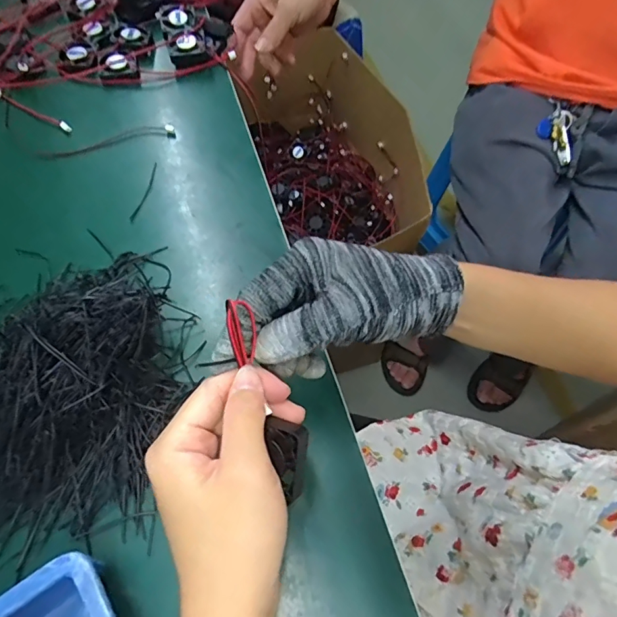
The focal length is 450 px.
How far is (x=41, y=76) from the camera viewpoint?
0.490 m

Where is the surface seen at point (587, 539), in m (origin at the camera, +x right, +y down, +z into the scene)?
(0.134, 0.111, 0.217)

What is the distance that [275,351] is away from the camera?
231 millimetres

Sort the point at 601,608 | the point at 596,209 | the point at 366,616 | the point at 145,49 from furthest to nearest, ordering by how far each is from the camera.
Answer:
the point at 596,209 → the point at 145,49 → the point at 366,616 → the point at 601,608

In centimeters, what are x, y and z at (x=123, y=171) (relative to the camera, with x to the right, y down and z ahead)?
(-18.0, -13.3, 44.0)

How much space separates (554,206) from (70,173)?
0.656 metres

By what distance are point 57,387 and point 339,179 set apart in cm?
69.6

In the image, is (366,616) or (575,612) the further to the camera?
(366,616)

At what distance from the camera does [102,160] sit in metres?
0.446

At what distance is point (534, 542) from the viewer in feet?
0.810

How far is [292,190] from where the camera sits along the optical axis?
82.1 centimetres

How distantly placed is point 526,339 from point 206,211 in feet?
0.951

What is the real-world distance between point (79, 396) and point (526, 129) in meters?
0.683

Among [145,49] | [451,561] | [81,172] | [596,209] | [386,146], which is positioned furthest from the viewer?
[386,146]

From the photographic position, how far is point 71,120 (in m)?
0.466

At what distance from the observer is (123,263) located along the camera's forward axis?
38.3cm

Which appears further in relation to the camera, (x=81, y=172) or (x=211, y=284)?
(x=81, y=172)

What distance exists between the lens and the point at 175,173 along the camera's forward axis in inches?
17.41

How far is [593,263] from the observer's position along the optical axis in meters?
0.649

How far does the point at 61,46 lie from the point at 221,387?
19.39 inches

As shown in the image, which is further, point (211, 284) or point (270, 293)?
point (211, 284)

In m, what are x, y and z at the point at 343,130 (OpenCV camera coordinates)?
(0.076, -0.383, 0.974)

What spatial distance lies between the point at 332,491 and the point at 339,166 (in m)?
0.739
